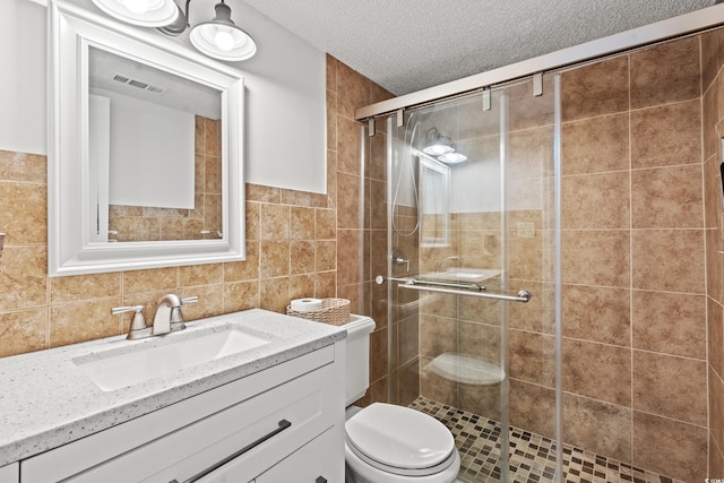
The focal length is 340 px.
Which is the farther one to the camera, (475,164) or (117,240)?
(475,164)

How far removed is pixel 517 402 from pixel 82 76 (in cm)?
231

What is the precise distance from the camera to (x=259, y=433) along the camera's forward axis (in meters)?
0.90

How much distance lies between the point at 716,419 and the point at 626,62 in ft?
6.10

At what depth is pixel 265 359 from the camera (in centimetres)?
91

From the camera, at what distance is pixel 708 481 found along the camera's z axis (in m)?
1.63

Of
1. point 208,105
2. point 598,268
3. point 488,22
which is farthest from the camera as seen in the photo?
point 598,268

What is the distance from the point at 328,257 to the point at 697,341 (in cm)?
196

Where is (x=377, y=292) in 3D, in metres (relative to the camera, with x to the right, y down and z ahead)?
(0.10, 0.32, 2.14)

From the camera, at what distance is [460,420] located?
70.1 inches

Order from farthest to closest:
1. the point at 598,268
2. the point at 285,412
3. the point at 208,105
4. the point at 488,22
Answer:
1. the point at 598,268
2. the point at 488,22
3. the point at 208,105
4. the point at 285,412

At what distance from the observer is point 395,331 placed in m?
2.12

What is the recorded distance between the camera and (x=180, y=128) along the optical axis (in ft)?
4.24

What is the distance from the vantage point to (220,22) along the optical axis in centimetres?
120

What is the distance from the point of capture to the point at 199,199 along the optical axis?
1354 millimetres

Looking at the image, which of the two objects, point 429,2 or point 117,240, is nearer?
point 117,240

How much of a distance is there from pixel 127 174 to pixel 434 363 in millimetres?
1729

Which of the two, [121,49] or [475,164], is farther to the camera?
[475,164]

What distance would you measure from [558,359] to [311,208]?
1.40 meters

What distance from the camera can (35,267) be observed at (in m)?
0.98

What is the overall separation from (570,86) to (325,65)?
1.48 meters

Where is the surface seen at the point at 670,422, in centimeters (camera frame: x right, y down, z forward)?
(163, 96, 179)

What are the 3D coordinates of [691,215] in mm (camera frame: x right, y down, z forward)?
(1696, -134, 1733)
